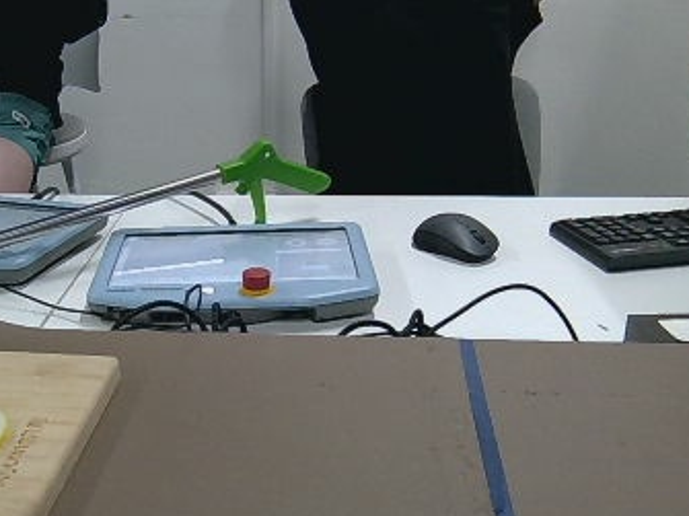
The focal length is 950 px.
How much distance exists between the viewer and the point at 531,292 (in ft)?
3.438

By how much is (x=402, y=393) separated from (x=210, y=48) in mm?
2034

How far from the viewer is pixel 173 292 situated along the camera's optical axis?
955 mm

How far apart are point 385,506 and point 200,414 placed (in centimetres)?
14.1

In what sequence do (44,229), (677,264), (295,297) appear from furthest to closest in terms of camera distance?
(677,264)
(44,229)
(295,297)

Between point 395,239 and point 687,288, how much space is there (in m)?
0.334

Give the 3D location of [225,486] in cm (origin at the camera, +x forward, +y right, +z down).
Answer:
(50.9, -6.5, 12.5)

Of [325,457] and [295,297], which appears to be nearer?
[325,457]

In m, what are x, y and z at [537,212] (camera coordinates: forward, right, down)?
(1.305, 0.252, -0.058)

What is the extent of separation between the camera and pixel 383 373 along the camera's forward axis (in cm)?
63.8

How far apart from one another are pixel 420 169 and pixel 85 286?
665 mm

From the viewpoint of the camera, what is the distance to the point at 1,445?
50.6 centimetres

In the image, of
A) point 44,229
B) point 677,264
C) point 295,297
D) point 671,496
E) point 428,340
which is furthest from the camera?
point 677,264

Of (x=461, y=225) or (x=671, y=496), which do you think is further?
(x=461, y=225)

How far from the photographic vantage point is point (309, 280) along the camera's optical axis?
0.992 metres

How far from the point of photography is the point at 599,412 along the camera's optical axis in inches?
23.63

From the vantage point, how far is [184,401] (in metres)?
0.592

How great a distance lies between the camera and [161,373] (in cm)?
62.7

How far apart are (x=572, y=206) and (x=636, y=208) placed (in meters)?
0.079

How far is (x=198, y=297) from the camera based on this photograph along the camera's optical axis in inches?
36.92

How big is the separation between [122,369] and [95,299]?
0.329m

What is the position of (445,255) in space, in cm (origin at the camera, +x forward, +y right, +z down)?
(115.0, 11.7, -0.2)
